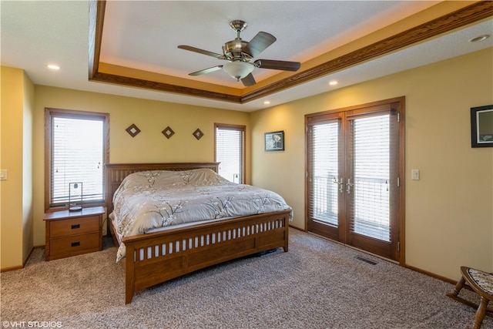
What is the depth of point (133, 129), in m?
4.477
